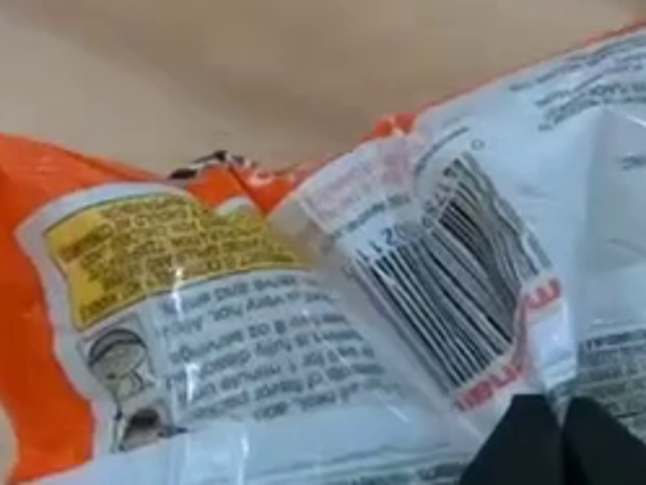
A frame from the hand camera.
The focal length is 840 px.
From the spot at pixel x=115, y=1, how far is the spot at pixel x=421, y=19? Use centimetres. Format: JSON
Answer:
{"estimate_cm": 5.6}
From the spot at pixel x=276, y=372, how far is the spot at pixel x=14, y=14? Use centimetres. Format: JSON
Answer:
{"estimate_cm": 9.7}
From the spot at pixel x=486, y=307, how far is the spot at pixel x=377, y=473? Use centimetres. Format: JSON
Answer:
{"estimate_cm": 2.7}
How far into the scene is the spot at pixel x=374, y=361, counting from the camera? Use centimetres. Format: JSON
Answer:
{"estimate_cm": 11.0}
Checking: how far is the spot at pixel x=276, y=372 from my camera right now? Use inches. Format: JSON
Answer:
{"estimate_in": 4.2}
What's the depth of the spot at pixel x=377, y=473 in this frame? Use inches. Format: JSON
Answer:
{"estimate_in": 4.0}
